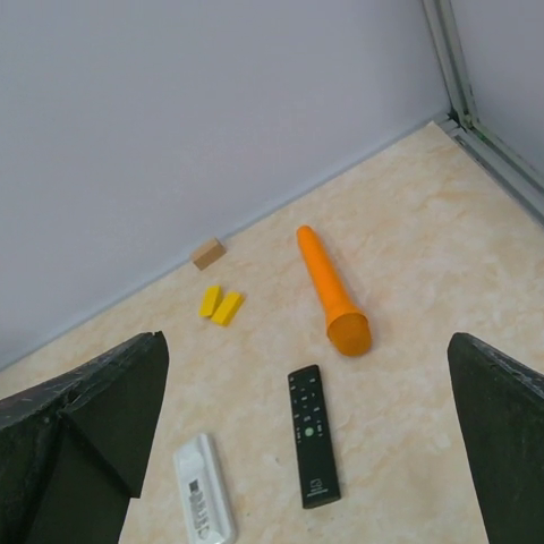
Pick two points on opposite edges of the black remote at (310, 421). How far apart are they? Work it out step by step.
Physical size ≈ 14.8 cm
Edges: (303, 369), (322, 504)
Apparent size = √((322 − 303)² + (504 − 369)²) = 136 px
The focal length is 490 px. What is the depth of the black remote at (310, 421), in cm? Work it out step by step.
Depth = focal length × physical size ÷ apparent size = 490 × 14.8 ÷ 136 = 53.3 cm
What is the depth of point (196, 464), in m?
0.550
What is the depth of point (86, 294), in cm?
84.3
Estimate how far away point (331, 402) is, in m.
0.538
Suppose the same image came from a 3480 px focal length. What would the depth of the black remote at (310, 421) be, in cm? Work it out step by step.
Depth = focal length × physical size ÷ apparent size = 3480 × 14.8 ÷ 136 = 378.7 cm
